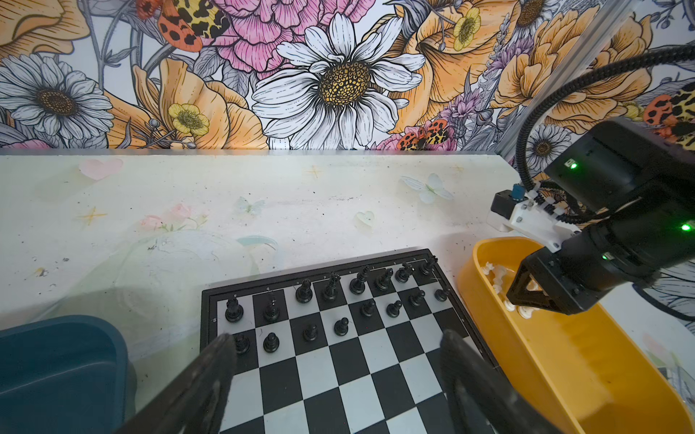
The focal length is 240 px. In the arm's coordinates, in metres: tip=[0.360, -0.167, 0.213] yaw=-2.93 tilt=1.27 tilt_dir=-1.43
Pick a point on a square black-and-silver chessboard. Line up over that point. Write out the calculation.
Square black-and-silver chessboard: pixel (360, 382)
Where the gripper would land: (293, 423)
Error right in the image ≈ 0.064 m
Error up in the image ≈ 0.031 m
Image right, in the arm's axes = (cos(yaw), sin(yaw)) = (cos(-2.93), sin(-2.93)) = (-0.978, -0.210)
Image up, in the arm's axes = (-sin(yaw), cos(yaw)) = (0.210, -0.978)
Move = error right · image right + error up · image up = 0.064 · (-0.978, -0.210) + 0.031 · (0.210, -0.978) = (-0.056, -0.044) m
Target = tip + move = (0.360, -0.167) + (-0.056, -0.044) = (0.304, -0.211) m
Distance to move = √((-0.056)² + (-0.044)²) = 0.071 m
Lined up to begin with (within 0.02 m)? 0.071 ≥ 0.02, so no
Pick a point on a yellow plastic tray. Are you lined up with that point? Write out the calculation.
Yellow plastic tray: pixel (570, 360)
Where the gripper would land: (293, 423)
Error right in the image ≈ 0.373 m
Error up in the image ≈ 0.068 m
Image right, in the arm's axes = (cos(yaw), sin(yaw)) = (cos(-2.93), sin(-2.93)) = (-0.978, -0.210)
Image up, in the arm's axes = (-sin(yaw), cos(yaw)) = (0.210, -0.978)
Move = error right · image right + error up · image up = 0.373 · (-0.978, -0.210) + 0.068 · (0.210, -0.978) = (-0.351, -0.145) m
Target = tip + move = (0.360, -0.167) + (-0.351, -0.145) = (0.009, -0.312) m
Distance to move = √((-0.351)² + (-0.145)²) = 0.380 m
Lined up (within 0.02 m)? 0.380 ≥ 0.02, so no
